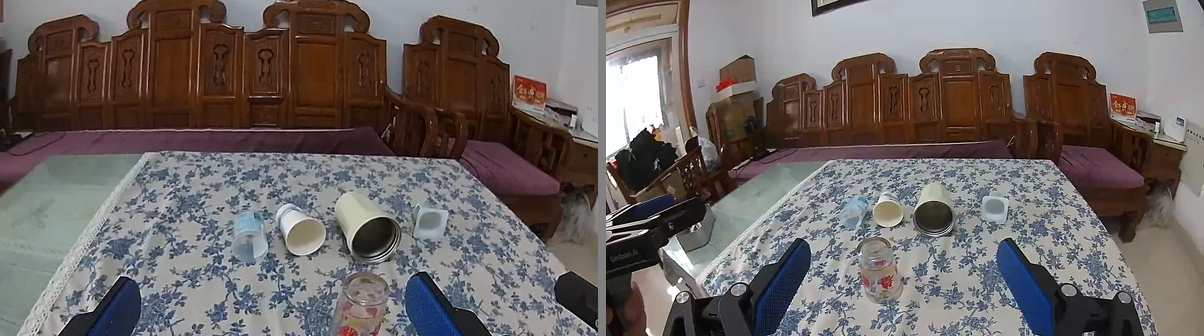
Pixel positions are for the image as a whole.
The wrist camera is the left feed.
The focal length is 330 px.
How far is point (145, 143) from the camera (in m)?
1.351
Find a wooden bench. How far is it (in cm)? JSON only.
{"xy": [221, 78], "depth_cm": 153.3}
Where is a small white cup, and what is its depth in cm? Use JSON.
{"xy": [428, 221], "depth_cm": 59.1}
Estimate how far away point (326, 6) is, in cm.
142.9
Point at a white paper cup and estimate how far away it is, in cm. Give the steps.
Pixel: (300, 229)
Edge pixels: (281, 236), (319, 220)
Size in pixels = sqrt((319 - 281)^2 + (236 - 220)^2) = 41 px
Actual size: about 6.8 cm
Distance = focal length * actual size / size in pixels = 330 * 6.8 / 41 = 54.7 cm
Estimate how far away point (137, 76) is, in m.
1.522
